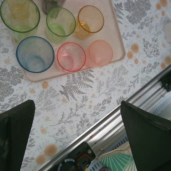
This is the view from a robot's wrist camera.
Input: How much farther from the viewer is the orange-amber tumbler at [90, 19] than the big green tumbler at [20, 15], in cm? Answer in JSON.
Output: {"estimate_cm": 13.4}
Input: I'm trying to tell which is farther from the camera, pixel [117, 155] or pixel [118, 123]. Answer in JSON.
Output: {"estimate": "pixel [118, 123]"}
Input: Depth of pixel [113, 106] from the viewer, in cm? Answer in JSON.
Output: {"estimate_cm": 53.3}
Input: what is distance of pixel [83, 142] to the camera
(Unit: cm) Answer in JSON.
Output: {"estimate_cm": 47.4}
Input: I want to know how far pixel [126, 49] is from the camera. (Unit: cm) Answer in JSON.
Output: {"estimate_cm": 56.6}
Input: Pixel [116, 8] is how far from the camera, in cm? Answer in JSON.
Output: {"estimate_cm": 55.8}
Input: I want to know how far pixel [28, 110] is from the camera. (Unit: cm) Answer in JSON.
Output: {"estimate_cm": 12.7}
